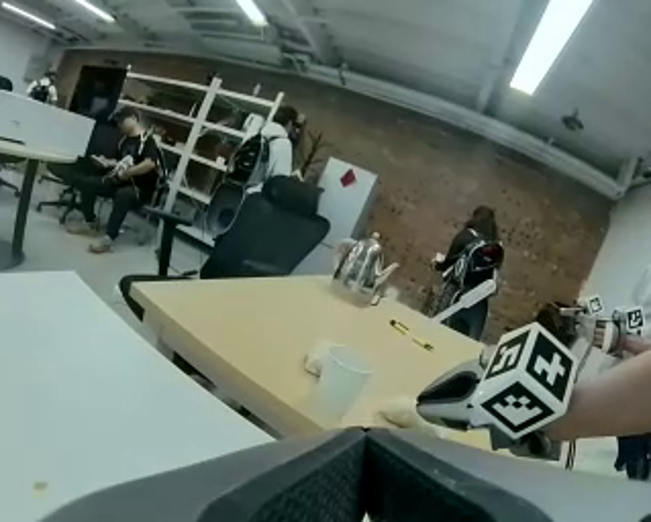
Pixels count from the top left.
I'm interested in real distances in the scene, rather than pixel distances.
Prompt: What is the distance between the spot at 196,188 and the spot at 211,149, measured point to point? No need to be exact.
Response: 0.5 m.

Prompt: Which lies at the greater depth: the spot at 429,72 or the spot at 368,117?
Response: The spot at 368,117.

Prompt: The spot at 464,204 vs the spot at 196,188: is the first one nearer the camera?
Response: Yes.

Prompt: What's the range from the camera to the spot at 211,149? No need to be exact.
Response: 3.8 m.

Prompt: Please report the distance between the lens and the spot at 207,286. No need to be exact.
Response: 0.6 m.

